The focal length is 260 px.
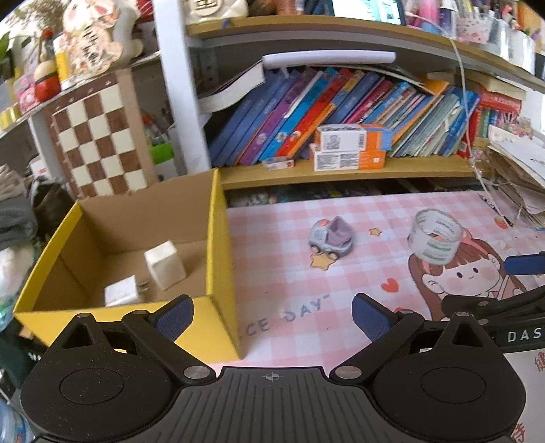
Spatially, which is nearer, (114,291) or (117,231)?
(114,291)

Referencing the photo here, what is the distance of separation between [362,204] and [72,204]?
1.765ft

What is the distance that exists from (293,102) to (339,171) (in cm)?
15.9

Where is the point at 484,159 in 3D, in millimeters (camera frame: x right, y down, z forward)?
(552, -170, 490)

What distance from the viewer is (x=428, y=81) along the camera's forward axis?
1.523ft

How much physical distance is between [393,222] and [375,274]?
12.7cm

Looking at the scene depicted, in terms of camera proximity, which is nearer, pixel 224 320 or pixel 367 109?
pixel 224 320

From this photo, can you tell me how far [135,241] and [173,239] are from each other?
0.068 m

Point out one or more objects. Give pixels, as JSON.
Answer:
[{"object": "yellow box", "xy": [219, 272]}]

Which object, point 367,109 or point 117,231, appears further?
point 367,109

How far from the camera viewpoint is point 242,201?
537 millimetres

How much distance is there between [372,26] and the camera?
31.2cm

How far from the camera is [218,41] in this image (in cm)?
41.0

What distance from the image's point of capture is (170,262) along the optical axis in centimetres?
31.0

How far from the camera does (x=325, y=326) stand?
270 mm

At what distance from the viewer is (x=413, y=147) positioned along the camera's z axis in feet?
1.678

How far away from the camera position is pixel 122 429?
0.033 meters

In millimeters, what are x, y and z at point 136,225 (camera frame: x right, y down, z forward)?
(-212, 4, 365)
